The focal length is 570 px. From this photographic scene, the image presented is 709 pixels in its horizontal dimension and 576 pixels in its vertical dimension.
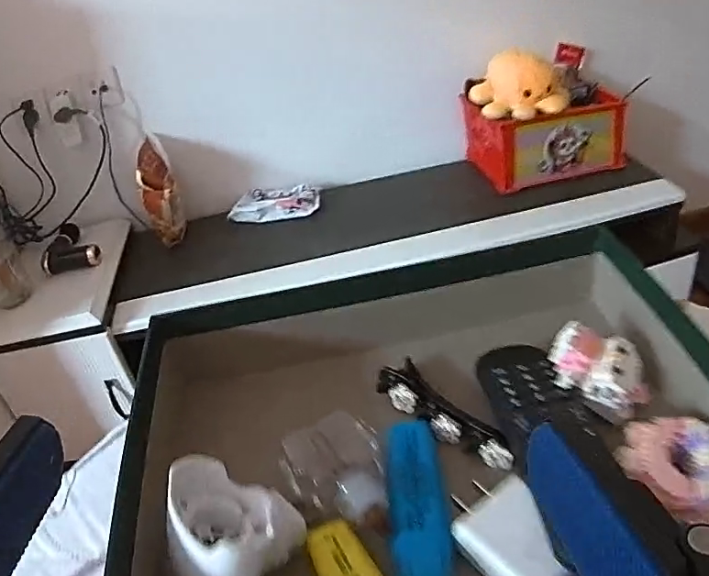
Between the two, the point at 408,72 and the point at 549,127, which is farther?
the point at 408,72

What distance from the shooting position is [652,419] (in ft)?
0.87

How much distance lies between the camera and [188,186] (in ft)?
3.94

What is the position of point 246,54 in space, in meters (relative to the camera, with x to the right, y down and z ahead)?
(-0.215, -0.478, 1.073)

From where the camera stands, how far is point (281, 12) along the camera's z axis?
1.04 meters

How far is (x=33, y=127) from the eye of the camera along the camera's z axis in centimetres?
103.3

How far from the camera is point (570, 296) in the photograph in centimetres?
34.7

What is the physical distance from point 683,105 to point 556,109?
2.087 ft

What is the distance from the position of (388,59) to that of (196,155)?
465mm

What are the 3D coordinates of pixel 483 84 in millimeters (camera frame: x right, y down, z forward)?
(273, -411, 1091)

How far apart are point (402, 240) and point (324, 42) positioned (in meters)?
0.45

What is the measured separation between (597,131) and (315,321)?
3.310 feet

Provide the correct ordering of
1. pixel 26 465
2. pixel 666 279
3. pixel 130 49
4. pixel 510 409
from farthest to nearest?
pixel 666 279, pixel 130 49, pixel 510 409, pixel 26 465

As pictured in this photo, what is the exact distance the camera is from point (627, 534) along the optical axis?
0.08 meters

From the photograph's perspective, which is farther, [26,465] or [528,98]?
[528,98]

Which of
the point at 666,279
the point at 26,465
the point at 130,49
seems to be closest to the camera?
the point at 26,465

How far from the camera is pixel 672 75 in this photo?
1.29 metres

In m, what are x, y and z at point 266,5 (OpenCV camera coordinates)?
(-0.167, -0.567, 1.028)

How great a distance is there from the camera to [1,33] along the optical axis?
0.92 m

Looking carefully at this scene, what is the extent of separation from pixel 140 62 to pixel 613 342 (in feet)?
3.50

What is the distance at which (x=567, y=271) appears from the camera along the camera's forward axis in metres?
0.34

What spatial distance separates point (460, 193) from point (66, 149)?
0.85 m

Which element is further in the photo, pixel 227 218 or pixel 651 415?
pixel 227 218
